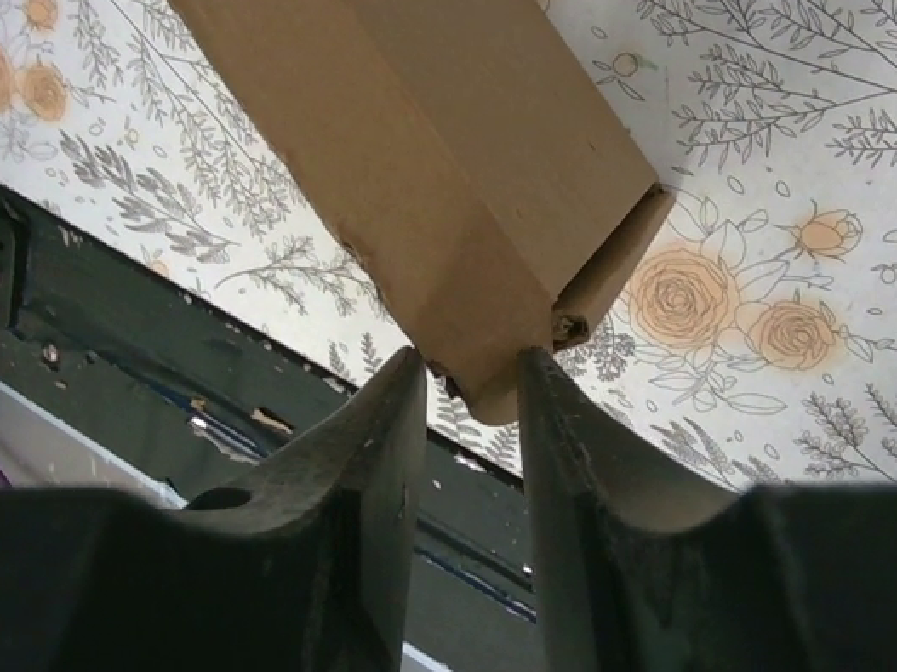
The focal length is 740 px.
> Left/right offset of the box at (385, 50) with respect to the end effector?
Left: 0.017 m.
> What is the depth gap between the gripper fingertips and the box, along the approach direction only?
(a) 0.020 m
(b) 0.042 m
(b) 0.042 m
